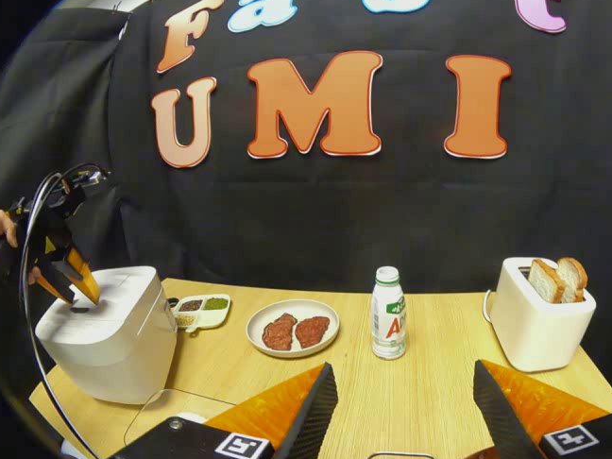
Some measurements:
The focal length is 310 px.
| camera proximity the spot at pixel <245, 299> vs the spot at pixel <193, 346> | the spot at pixel <193, 346> |
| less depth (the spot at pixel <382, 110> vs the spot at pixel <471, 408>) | the spot at pixel <471, 408> |
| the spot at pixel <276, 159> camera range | 805 millimetres |
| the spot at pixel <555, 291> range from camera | 323 millimetres |
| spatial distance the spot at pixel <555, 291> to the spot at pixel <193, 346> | 729 millimetres |
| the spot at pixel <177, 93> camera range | 851 millimetres |
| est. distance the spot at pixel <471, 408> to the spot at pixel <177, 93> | 1176 millimetres |
